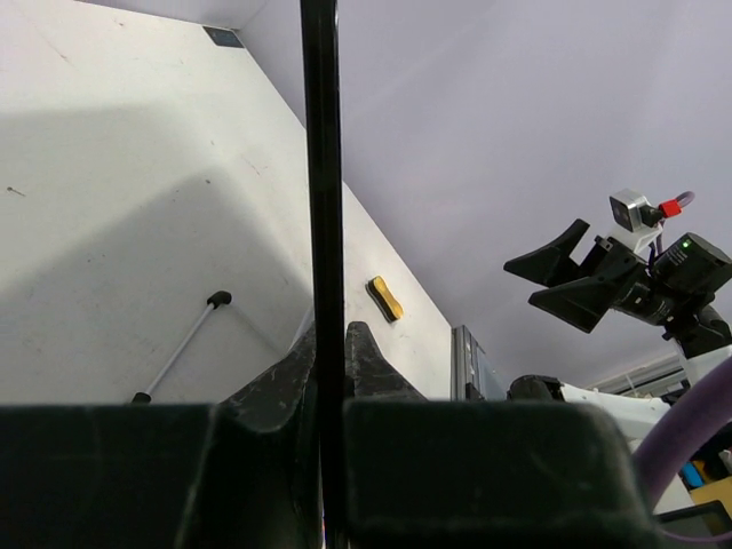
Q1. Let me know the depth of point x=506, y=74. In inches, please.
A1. Looks like 30.6 in.

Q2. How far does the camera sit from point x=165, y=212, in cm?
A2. 40.4 cm.

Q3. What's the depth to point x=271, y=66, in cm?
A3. Close to 83.8 cm.

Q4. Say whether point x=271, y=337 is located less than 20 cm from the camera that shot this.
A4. No.

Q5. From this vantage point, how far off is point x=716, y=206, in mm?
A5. Around 796 mm.

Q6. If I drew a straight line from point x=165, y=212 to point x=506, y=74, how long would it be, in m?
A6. Close to 0.644 m.

